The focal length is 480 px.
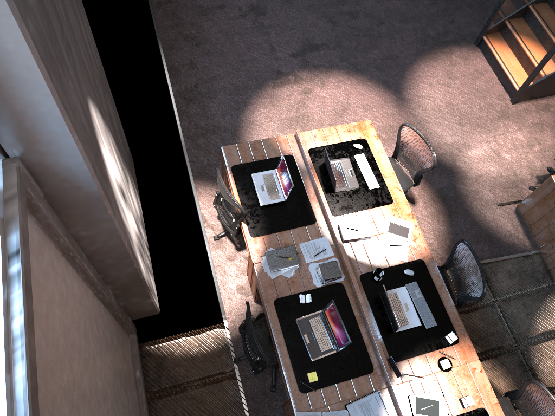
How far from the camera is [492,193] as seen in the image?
6.02 m

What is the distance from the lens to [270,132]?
20.2 ft

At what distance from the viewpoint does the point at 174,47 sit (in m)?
6.69

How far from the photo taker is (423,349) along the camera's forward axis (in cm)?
431

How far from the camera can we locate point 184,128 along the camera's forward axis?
609 cm

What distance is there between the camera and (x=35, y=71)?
1.81 meters

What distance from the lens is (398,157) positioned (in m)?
5.54

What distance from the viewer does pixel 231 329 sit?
16.3ft

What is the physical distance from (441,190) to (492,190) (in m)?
0.65

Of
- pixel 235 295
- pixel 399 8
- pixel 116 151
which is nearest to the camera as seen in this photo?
pixel 116 151

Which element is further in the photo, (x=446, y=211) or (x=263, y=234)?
(x=446, y=211)

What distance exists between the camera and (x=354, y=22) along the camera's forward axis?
23.8ft

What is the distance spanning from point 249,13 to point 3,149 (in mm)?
5650

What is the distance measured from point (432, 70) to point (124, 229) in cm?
532

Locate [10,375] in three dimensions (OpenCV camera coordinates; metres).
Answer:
(-0.97, 0.61, 1.74)

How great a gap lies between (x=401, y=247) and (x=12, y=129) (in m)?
3.66

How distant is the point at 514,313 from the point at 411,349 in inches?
69.9

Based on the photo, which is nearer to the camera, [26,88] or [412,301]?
[26,88]

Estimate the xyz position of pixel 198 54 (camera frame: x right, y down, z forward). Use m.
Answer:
(-1.10, -2.13, 6.68)

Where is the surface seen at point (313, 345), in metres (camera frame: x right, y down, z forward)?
(0.32, 1.21, 4.21)

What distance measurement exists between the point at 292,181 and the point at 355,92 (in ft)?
7.44

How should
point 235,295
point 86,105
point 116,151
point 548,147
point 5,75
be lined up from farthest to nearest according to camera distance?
point 548,147
point 235,295
point 116,151
point 86,105
point 5,75

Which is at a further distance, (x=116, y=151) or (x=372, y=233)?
(x=372, y=233)
